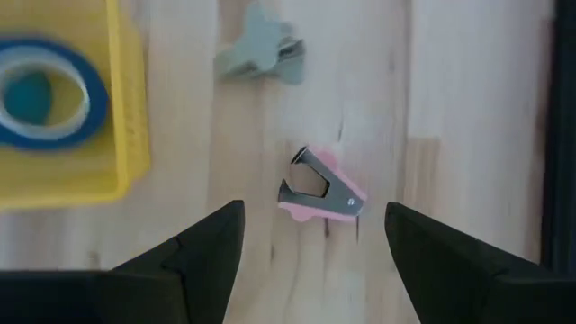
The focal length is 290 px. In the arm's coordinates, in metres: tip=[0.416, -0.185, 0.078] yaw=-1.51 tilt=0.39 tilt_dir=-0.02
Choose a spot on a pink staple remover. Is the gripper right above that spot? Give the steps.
Pink staple remover: at (338, 205)
Going straight down, the gripper lands at: (302, 197)
Error right in the picture ≈ 0.023 m
Error up in the picture ≈ -0.004 m
Picture right, in the arm's axes = (cos(yaw), sin(yaw)) = (cos(-1.51), sin(-1.51)) = (0.061, -0.998)
Picture up, in the arm's axes = (-sin(yaw), cos(yaw)) = (0.998, 0.061)
Move = error right × picture right + error up × picture up = 0.023 × (0.061, -0.998) + (-0.004) × (0.998, 0.061) = (-0.003, -0.023) m
Goal = tip + move = (0.416, -0.185) + (-0.003, -0.023) = (0.413, -0.208) m
Distance to move = √((-0.003)² + (-0.023)²) = 0.023 m
Lined up (within 0.02 m)? 0.023 ≥ 0.02, so no
